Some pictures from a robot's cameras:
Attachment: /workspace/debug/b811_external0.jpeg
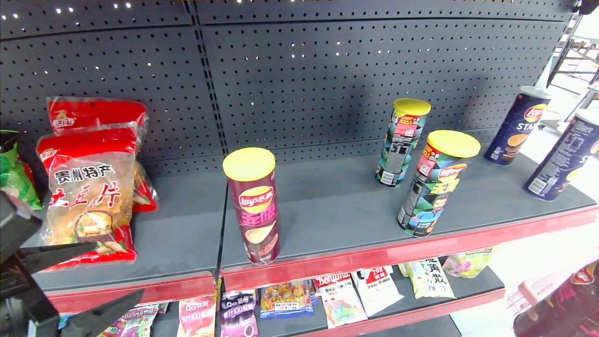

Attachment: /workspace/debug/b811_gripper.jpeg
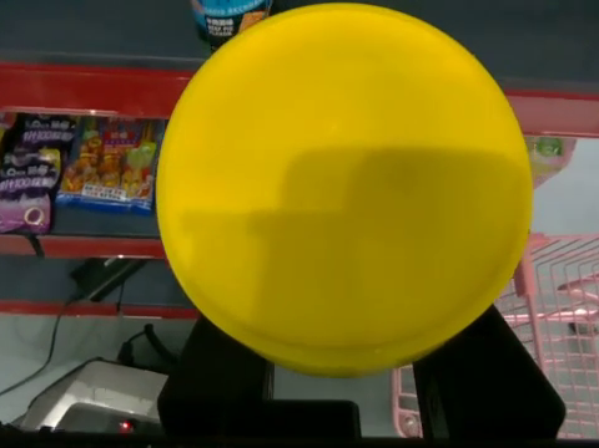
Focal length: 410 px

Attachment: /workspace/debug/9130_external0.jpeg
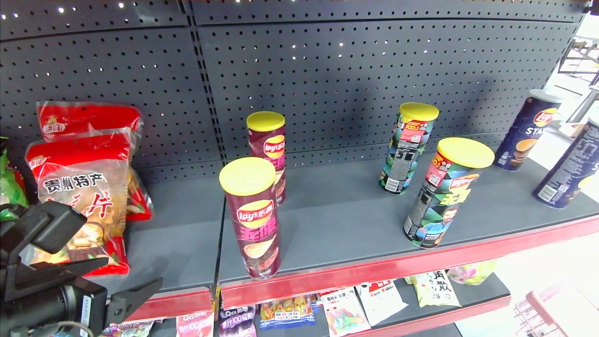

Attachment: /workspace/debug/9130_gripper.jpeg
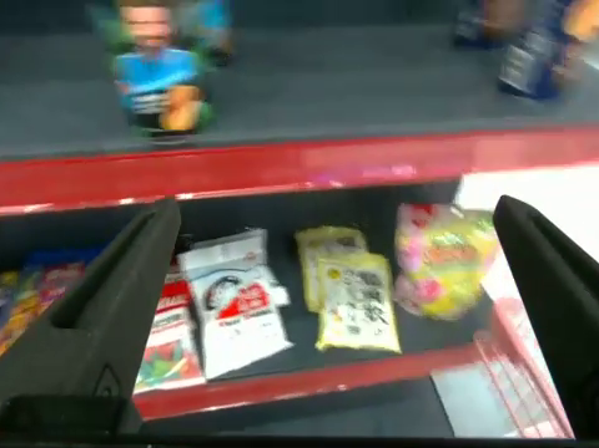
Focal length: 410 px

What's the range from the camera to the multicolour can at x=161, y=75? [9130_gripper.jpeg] 11.8 inches.
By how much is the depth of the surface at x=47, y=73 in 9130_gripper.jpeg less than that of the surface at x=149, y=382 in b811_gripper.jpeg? 18.3 inches.
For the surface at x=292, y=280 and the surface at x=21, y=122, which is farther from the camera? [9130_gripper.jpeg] The surface at x=292, y=280.
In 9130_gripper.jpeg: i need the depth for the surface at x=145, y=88 12.0 inches.
